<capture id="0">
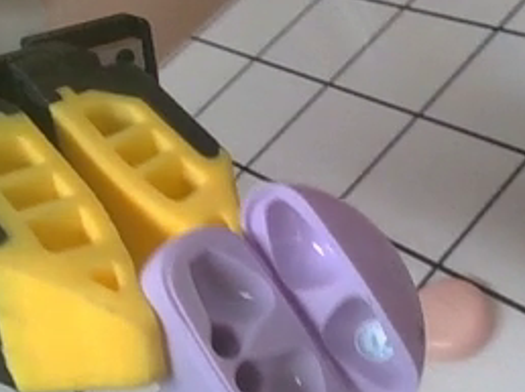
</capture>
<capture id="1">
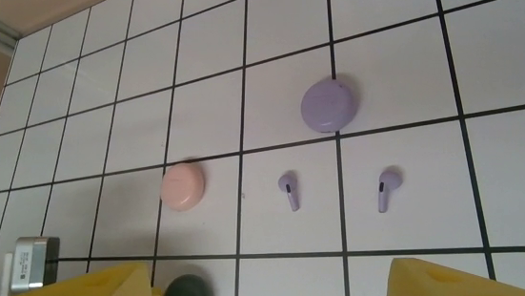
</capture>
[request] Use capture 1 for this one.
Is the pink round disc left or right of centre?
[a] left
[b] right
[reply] [a]
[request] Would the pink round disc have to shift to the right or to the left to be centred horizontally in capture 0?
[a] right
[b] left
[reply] [b]
